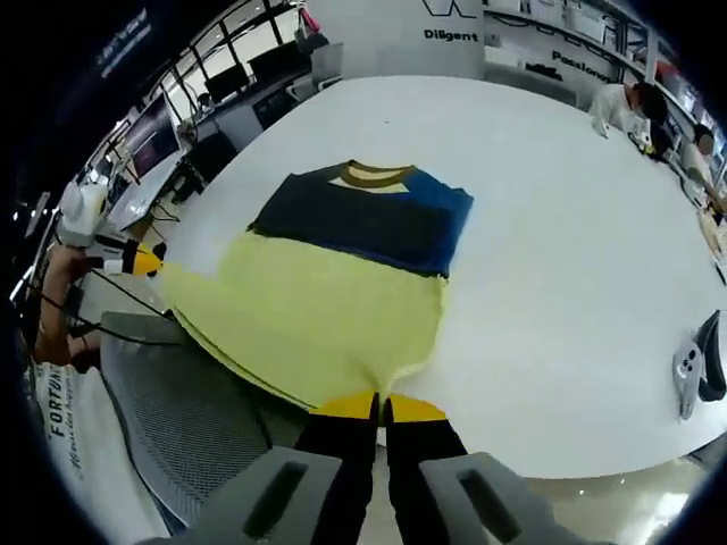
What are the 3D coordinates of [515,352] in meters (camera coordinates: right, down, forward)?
(0.145, 0.072, 0.215)

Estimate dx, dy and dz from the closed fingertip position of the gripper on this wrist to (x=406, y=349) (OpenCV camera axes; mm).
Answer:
(19, 11, 109)

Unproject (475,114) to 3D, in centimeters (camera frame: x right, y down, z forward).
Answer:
(25.8, -44.7, 47.2)

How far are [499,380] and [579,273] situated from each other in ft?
0.624

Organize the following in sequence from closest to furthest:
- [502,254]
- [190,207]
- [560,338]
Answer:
[560,338], [502,254], [190,207]

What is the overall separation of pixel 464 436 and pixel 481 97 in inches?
34.23

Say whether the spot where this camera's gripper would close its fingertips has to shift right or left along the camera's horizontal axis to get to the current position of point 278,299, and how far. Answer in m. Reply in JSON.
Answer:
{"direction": "left", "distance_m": 0.140}

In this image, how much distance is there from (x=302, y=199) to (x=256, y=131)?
204.6 cm

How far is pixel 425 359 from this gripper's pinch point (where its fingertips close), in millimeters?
110

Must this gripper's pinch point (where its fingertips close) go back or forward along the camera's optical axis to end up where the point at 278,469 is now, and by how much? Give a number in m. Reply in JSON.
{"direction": "back", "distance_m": 0.080}

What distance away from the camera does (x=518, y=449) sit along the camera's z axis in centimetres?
16.5

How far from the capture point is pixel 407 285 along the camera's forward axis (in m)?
0.273

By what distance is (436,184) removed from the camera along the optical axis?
0.342m

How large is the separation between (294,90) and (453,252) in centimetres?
240.0

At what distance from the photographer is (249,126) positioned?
1.623 metres

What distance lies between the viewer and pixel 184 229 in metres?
0.455

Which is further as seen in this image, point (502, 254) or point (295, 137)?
point (295, 137)

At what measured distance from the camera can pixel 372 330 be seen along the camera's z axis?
0.831 ft

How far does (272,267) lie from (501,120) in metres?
0.624

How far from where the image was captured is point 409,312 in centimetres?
25.6

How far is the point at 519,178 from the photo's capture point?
0.332 metres

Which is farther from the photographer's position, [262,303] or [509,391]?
[262,303]

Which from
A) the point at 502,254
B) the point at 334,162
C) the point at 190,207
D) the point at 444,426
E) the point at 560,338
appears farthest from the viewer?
the point at 190,207

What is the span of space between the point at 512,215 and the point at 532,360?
0.675 ft

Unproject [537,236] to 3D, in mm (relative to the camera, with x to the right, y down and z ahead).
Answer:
(223, -66, 274)

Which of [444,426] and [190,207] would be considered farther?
[190,207]

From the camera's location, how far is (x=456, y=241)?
287 mm
